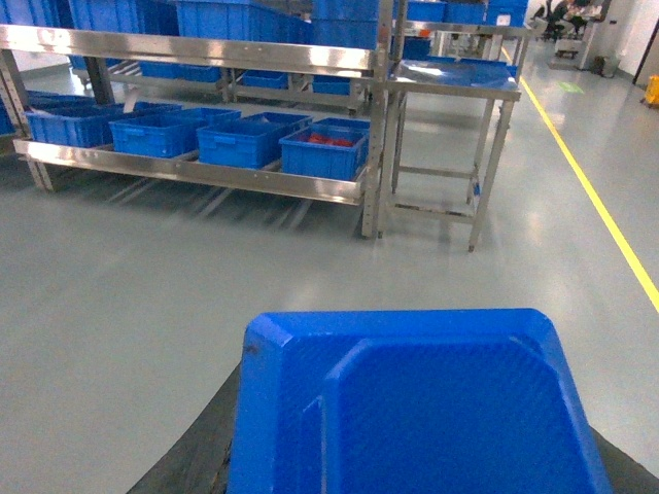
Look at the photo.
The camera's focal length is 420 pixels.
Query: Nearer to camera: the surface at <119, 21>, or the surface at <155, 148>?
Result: surface at <119, 21>
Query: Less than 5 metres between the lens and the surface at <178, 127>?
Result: yes
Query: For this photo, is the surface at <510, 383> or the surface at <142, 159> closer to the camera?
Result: surface at <510, 383>
